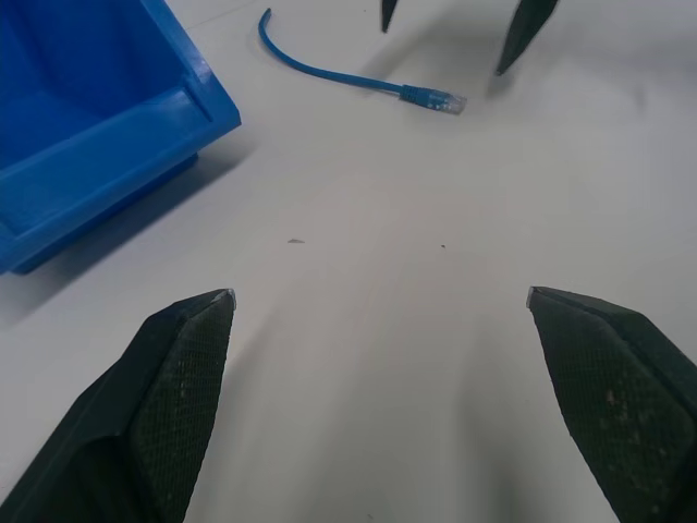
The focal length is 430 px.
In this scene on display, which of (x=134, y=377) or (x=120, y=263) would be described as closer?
(x=134, y=377)

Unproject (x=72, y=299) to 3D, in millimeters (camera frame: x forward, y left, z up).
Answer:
(173, 112, -14)

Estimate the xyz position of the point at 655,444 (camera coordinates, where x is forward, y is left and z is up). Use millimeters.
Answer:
(61, -45, -26)

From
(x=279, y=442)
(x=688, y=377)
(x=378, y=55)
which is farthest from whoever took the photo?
(x=378, y=55)

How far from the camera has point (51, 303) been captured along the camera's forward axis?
0.17 meters

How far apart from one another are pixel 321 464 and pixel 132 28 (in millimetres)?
201

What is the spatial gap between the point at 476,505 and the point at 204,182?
184 millimetres

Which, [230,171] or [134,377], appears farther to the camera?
[230,171]

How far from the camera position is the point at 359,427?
0.14 metres

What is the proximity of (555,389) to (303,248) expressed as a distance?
0.12 metres

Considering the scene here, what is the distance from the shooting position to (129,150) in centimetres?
17.4

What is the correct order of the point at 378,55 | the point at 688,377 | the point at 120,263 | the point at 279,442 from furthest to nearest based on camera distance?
the point at 378,55, the point at 120,263, the point at 279,442, the point at 688,377

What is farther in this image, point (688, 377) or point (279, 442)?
point (279, 442)

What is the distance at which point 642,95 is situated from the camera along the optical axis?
257mm

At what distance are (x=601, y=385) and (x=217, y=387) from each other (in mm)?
72

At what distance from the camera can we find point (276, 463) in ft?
0.42

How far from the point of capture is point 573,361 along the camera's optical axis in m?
0.08

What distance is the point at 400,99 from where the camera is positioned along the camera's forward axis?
0.26 metres

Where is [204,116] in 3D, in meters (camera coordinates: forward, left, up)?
(0.191, 0.064, 0.066)

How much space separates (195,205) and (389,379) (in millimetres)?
128

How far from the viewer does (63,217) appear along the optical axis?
15.7 cm

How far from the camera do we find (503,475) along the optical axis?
0.398 ft

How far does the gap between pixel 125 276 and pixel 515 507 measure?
166 millimetres
